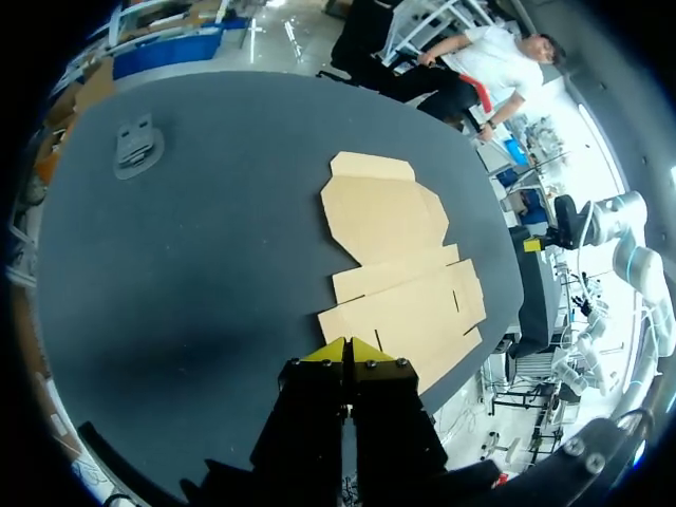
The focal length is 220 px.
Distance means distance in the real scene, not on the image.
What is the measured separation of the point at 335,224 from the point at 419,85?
3.881ft

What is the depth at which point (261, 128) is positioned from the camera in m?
0.271

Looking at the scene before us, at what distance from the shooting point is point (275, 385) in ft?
0.678

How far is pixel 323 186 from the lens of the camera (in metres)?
0.299

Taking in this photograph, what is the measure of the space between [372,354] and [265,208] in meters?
0.219

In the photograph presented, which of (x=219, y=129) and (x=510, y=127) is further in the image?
(x=510, y=127)

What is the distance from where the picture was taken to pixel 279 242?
0.250m

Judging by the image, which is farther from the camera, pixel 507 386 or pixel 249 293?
pixel 507 386

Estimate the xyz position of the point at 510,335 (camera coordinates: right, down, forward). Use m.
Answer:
(1.294, 0.591, 1.346)

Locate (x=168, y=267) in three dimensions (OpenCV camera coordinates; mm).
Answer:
(-189, 7, 179)

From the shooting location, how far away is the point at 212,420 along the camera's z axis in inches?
6.24

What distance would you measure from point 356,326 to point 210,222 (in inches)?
8.48

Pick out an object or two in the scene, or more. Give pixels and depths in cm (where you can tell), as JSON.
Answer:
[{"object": "small grey metal phone stand", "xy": [137, 146]}, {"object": "box", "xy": [397, 255], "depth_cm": 33.3}]

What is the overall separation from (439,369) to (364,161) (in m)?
0.376

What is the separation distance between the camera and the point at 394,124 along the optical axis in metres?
0.439

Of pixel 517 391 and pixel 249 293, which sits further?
pixel 517 391

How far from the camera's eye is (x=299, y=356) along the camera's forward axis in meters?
0.228

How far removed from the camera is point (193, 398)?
0.157 m
